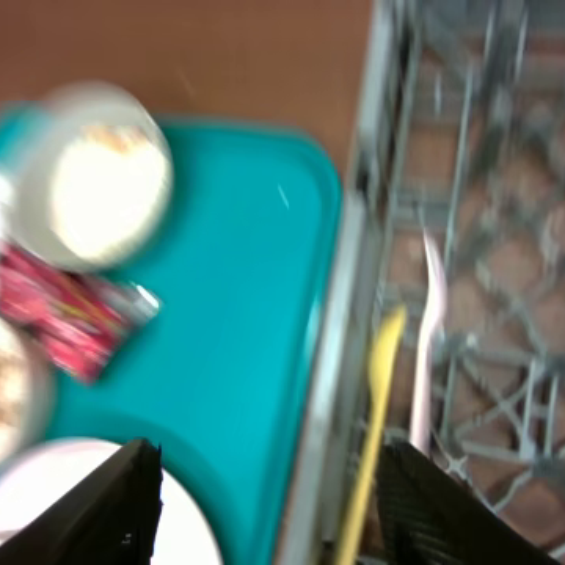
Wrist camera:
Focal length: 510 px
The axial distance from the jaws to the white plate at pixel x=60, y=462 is 179 millimetres.
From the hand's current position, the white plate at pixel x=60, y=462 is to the left.
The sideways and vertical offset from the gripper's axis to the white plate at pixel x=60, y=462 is 136 millimetres to the left and 175 millimetres down.
